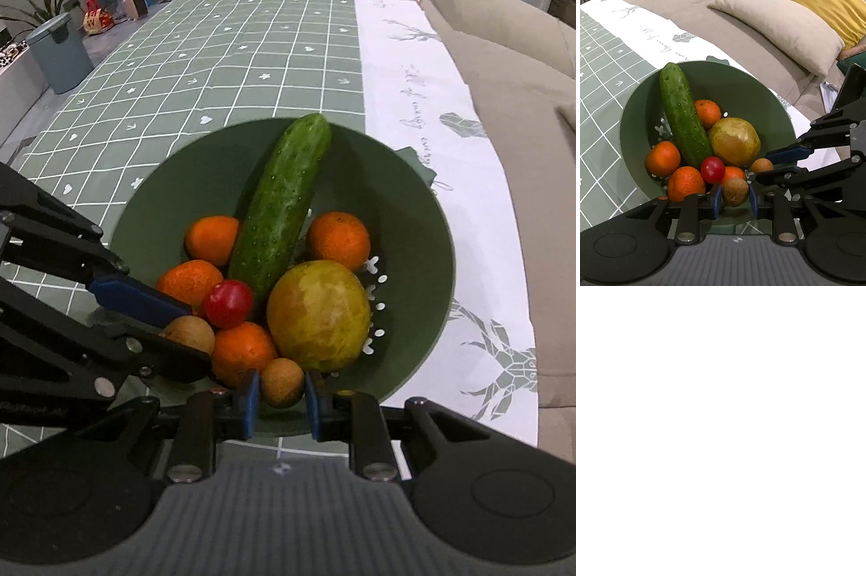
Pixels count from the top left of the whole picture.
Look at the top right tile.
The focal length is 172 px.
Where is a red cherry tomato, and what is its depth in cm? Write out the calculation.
Location: (713, 170)
Endpoints: (700, 170), (725, 170)
Size in the image = 725 − 700 = 25 px
True size ≈ 2.7 cm
Depth = focal length × true size / size in the image = 172 × 2.7 / 25 = 18.6 cm
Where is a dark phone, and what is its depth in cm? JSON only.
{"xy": [852, 84], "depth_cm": 32.3}
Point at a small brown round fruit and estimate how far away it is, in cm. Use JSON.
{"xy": [735, 191], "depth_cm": 14.5}
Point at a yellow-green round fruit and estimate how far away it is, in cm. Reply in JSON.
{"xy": [735, 141], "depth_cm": 19.6}
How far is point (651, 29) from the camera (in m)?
0.318
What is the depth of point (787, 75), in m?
0.413
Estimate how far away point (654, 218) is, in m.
0.070
